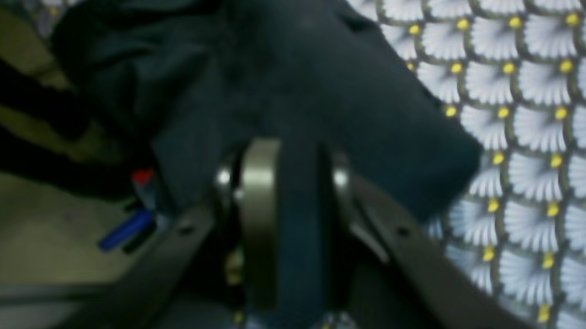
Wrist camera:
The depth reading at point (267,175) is 9.3 centimeters.
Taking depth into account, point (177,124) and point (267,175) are 15.4 centimeters apart.
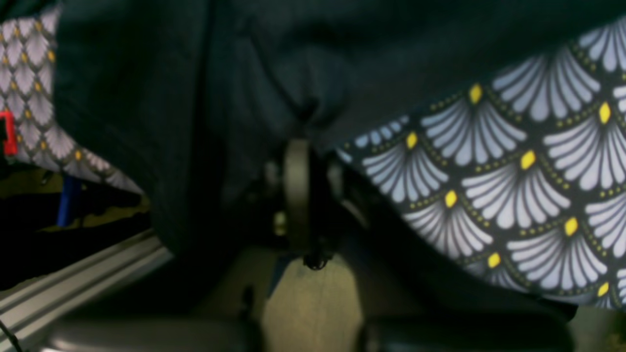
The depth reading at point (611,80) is 8.0 centimeters.
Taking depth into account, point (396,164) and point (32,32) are 23.3 centimeters apart.
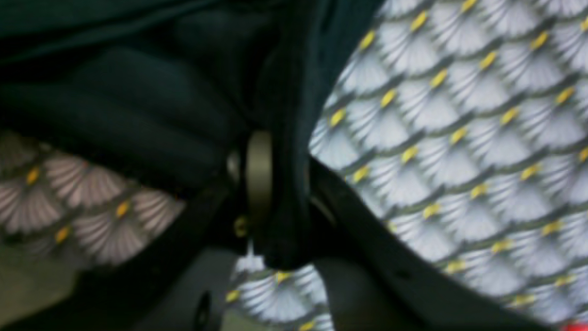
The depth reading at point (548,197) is 15.0 centimeters.
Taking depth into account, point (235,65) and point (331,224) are 8.6 centimeters apart.
